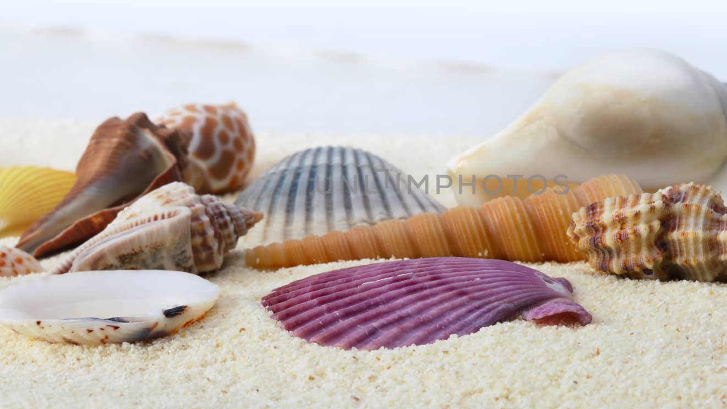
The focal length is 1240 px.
Figure out the length of the seashell at 460,233. Reply in plain English. -> close to 8.1 cm
Along whichever side is longest, how long is the small pale spotted shell at 165,234? Reply in plain English. -> Approximately 4.2 cm.
